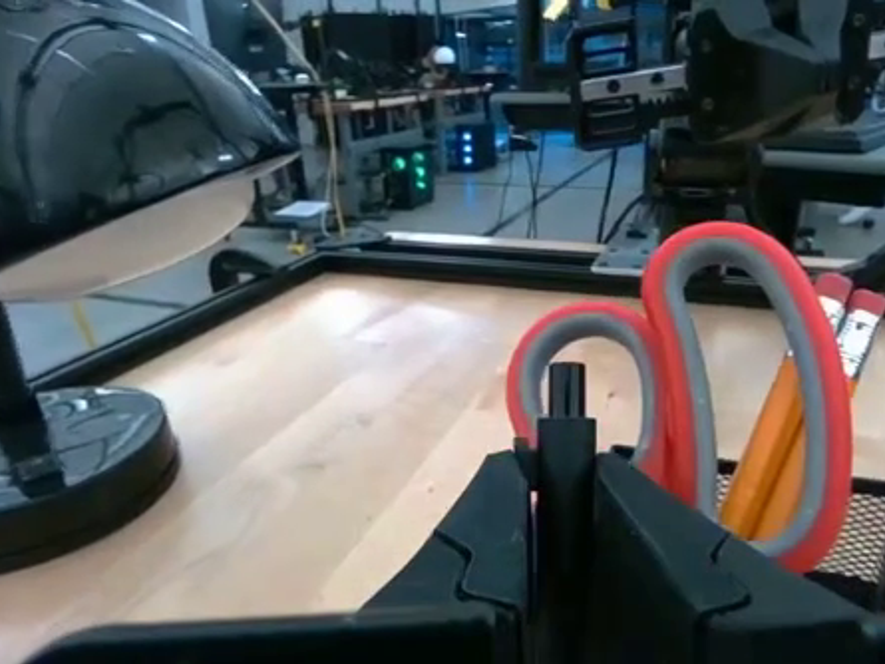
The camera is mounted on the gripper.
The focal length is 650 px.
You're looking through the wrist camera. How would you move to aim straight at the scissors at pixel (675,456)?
Correction is 0.021 meters to the right and 0.001 meters up.
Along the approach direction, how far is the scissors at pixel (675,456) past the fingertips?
About 0.006 meters, forward only.
